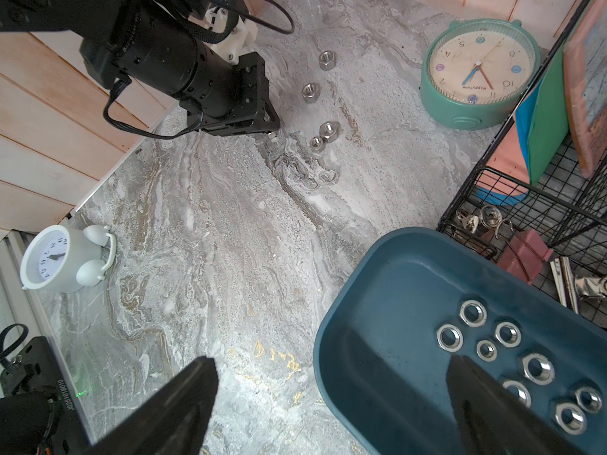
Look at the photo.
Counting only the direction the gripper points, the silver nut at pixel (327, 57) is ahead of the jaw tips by 404 millimetres.
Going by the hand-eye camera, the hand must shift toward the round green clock up.
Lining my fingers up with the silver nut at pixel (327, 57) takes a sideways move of 16 millimetres left.
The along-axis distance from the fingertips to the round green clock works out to 288 millimetres.
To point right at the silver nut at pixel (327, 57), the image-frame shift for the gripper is up.
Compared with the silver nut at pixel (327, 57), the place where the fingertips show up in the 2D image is lower.
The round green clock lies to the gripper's right.
